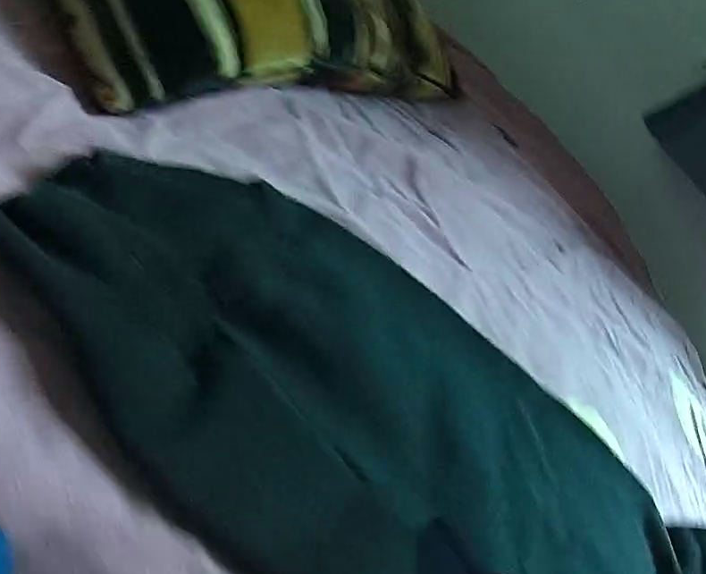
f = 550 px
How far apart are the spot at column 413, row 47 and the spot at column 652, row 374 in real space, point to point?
333mm
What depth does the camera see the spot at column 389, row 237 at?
238mm
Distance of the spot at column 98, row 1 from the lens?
200mm
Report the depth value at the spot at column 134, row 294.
130mm
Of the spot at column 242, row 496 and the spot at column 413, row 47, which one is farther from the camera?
The spot at column 413, row 47
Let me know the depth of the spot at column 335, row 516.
128mm
